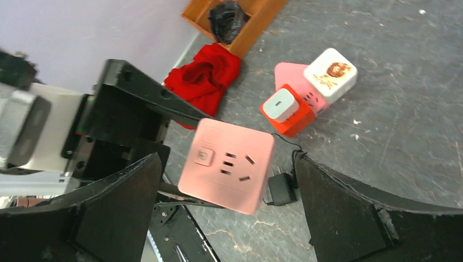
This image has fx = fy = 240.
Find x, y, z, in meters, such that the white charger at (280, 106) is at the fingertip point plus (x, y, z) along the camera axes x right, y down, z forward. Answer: (0.069, -0.052, 0.171)
